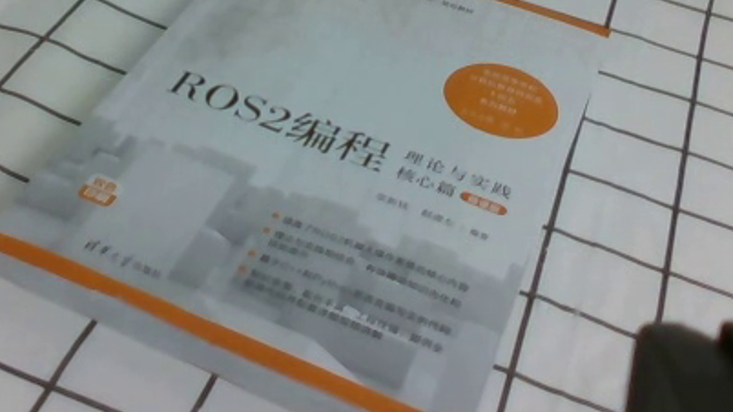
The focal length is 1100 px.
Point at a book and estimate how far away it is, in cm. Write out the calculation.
Position in the image: (329, 195)
Edges: (129, 72), (530, 256)
Apparent size = √((530 − 129)² + (256 − 72)²) = 441 px
Physical size ≈ 18.8 cm
Depth = focal length × physical size / apparent size = 1100 × 18.8 / 441 = 46.9 cm
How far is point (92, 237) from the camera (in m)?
0.414
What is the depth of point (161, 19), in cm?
54.1
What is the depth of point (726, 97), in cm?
55.4
